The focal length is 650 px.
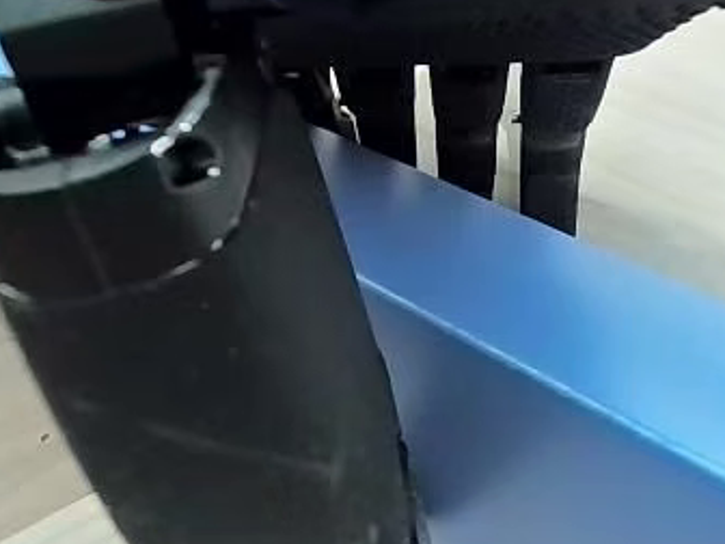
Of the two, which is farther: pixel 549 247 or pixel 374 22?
pixel 549 247

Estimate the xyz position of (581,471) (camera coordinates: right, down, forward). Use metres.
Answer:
(0.028, 0.025, 0.084)

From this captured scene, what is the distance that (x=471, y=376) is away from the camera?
8.7cm

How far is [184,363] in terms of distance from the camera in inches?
2.58

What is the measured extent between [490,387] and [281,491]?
2.9 centimetres

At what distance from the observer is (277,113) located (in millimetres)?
63

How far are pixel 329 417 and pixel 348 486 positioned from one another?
0.01 meters

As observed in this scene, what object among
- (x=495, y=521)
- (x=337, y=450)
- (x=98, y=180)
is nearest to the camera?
(x=98, y=180)

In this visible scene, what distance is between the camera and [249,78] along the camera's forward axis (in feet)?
0.20

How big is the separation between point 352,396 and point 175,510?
0.02 meters

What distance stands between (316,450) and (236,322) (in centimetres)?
2.0

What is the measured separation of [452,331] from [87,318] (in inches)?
1.70

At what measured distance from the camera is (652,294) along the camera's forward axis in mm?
88

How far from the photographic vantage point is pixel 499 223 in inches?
3.85

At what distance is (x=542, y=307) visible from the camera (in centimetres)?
8.7

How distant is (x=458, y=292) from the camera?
0.290ft

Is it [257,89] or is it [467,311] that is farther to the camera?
[467,311]

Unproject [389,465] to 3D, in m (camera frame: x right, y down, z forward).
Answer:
(0.004, 0.024, 0.084)

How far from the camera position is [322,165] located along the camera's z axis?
9.9 cm

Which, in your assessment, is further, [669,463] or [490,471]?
[490,471]

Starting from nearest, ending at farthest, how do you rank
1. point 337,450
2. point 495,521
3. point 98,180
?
1. point 98,180
2. point 337,450
3. point 495,521

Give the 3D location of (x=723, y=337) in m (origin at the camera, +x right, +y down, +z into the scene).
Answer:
(0.047, 0.008, 0.084)

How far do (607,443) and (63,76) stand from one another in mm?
70
